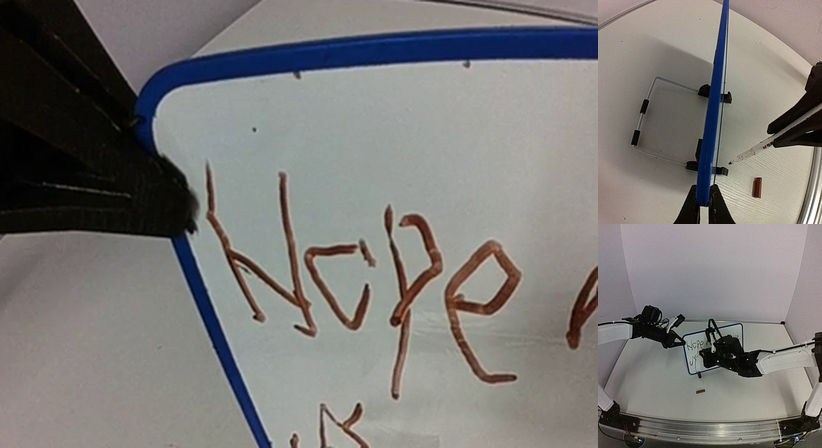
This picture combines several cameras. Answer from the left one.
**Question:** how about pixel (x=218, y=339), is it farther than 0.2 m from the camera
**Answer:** No.

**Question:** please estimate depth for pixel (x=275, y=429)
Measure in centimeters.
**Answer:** Roughly 18.1 cm.

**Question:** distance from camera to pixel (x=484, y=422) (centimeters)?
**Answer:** Roughly 13.8 cm.

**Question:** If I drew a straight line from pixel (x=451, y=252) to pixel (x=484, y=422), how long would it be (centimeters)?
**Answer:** Roughly 6.1 cm.

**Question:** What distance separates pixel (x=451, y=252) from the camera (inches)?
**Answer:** Roughly 4.5 in.

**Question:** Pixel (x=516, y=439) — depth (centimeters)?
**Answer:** Roughly 13.7 cm.

